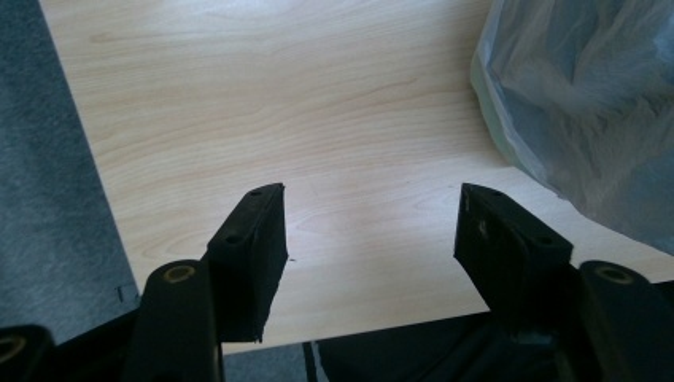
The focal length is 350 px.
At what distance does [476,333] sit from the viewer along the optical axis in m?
0.451

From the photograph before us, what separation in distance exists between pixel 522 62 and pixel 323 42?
187mm

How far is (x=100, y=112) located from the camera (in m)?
0.351

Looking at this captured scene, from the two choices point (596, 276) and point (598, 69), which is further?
point (598, 69)

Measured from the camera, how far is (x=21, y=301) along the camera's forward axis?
3.625 ft

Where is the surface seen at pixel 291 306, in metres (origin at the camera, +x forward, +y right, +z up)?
(0.397, -0.053, -0.131)

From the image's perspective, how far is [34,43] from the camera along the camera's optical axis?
920mm

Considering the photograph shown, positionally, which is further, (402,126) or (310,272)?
(310,272)

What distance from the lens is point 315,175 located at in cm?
36.4

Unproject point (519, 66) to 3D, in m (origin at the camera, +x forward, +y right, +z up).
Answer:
(0.222, 0.118, 0.082)

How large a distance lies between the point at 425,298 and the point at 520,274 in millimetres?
345

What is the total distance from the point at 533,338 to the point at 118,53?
407mm

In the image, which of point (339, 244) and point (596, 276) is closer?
point (596, 276)

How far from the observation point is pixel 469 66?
0.340m

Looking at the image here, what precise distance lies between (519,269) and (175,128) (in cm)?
35.8

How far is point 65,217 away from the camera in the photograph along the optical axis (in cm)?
103.3

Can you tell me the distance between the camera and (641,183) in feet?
0.526

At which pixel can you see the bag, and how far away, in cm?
(590, 104), 18.1 cm
